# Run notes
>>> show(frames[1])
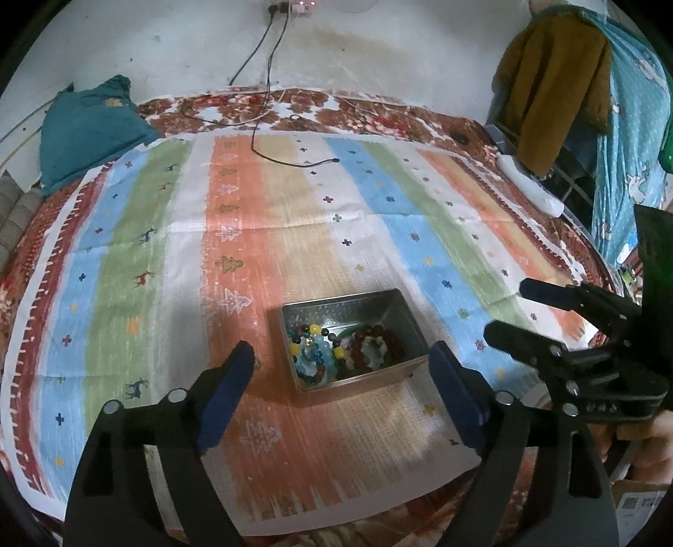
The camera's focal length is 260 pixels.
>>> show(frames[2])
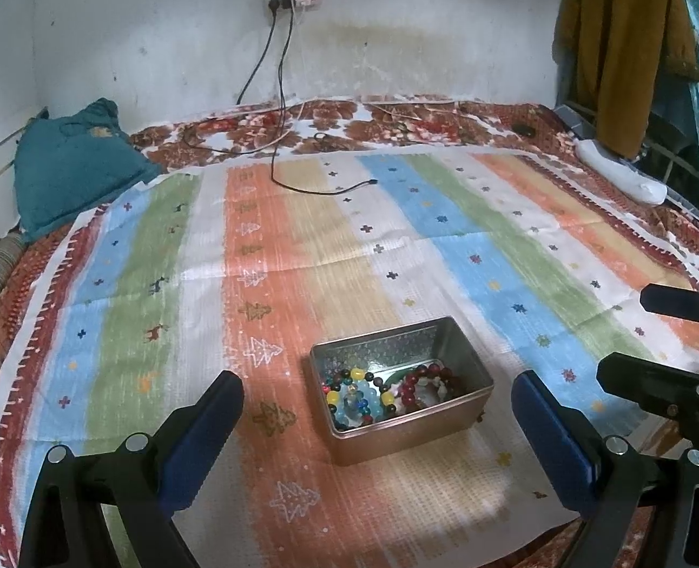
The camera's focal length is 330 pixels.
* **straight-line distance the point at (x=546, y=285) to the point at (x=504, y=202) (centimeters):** 26.8
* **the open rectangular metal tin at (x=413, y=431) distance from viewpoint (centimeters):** 24.8
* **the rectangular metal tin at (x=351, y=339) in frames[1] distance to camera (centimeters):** 30.3
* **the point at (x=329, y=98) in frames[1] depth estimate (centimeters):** 83.4
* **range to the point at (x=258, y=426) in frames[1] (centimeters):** 21.5
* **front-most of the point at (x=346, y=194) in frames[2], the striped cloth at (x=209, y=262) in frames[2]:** striped cloth at (x=209, y=262) in frames[2]
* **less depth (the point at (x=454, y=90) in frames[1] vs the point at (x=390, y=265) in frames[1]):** point at (x=390, y=265) in frames[1]
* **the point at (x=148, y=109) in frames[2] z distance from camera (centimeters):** 85.8
